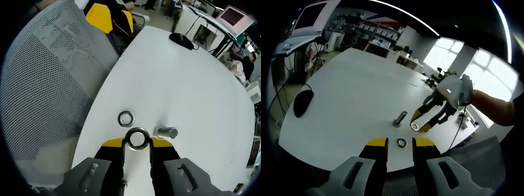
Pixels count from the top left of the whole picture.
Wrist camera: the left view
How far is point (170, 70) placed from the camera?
232mm

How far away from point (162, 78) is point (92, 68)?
18.1cm

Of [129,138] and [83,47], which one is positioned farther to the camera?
[83,47]

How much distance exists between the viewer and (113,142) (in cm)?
9.1

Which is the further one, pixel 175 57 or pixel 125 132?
pixel 175 57

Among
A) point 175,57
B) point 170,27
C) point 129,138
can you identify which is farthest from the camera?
point 170,27

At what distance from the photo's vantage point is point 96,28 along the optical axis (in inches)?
6.01

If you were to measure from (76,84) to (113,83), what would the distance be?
0.091 metres

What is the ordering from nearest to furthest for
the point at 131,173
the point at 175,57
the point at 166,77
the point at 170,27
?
the point at 131,173
the point at 166,77
the point at 175,57
the point at 170,27

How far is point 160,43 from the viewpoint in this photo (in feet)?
0.895

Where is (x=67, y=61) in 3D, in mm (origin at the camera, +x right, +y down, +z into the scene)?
(-125, -72, 136)

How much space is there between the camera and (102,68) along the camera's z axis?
22.1cm

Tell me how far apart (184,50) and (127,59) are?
226 millimetres

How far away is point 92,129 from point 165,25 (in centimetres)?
283.5

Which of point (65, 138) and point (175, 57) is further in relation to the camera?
point (175, 57)

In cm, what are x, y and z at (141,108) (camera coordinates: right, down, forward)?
(2.4, 2.4, 19.7)

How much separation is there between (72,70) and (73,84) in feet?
0.104

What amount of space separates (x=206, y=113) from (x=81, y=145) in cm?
34.5

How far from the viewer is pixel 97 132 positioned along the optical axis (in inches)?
7.11

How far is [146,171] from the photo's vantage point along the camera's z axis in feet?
0.490

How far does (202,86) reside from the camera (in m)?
0.216

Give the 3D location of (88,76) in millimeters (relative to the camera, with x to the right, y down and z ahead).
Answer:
(-101, -51, 195)

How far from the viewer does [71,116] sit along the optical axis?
18.0cm
